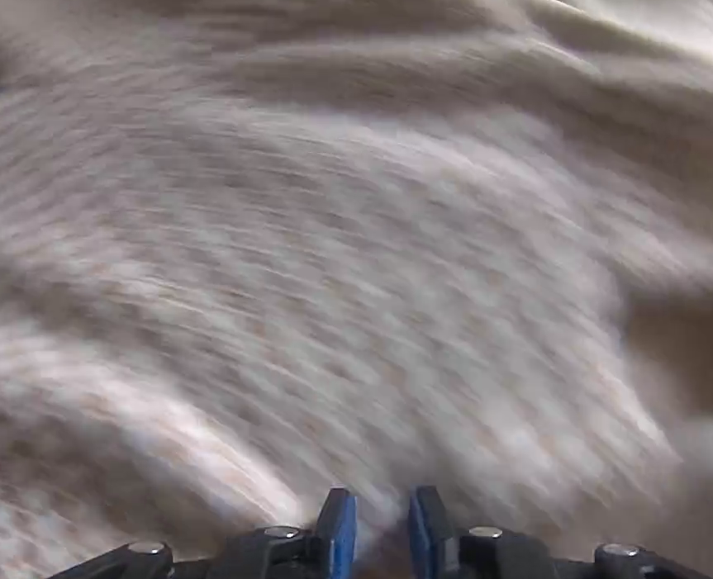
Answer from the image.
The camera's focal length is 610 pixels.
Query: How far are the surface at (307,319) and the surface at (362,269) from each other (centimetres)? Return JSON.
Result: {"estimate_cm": 2.6}
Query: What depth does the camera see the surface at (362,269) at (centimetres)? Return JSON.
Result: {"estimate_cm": 20.8}
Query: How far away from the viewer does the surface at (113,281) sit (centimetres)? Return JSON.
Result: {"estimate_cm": 20.6}
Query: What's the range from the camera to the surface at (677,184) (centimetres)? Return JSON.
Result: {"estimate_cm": 21.8}
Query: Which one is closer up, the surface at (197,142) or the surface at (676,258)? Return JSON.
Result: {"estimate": "surface at (676,258)"}
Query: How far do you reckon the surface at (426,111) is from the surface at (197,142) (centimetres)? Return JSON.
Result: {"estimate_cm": 9.2}
